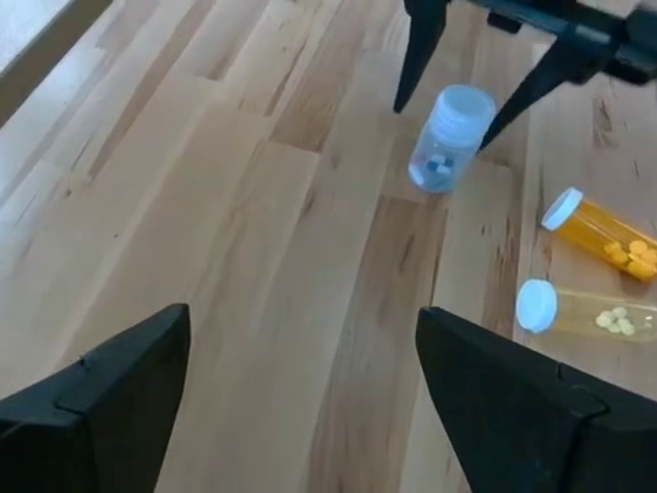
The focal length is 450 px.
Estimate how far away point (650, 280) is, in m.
0.247
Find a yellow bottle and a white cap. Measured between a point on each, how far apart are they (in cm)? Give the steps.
Yellow bottle: pixel (585, 223), depth ≈ 25.2 cm
White cap: pixel (538, 299), depth ≈ 22.7 cm
Offset in the image plane ≈ 5.8 cm
Depth offset = 25.2 - 22.7 = 2.5 cm
Straight-line distance = sqrt(offset in the image plane^2 + depth offset^2) = sqrt(5.8^2 + 2.5^2) = 6.3 cm
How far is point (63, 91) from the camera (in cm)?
32.8
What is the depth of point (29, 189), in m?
0.284
